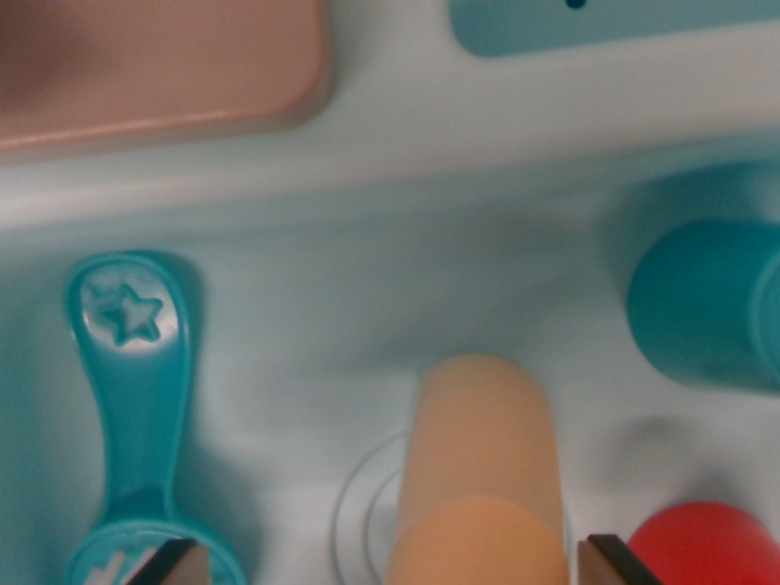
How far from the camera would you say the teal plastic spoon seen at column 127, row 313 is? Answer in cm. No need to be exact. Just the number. 18
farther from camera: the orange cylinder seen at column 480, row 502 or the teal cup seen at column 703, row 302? teal cup
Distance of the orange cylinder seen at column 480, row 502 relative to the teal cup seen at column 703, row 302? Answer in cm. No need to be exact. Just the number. 7
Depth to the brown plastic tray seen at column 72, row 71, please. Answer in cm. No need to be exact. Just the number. 10
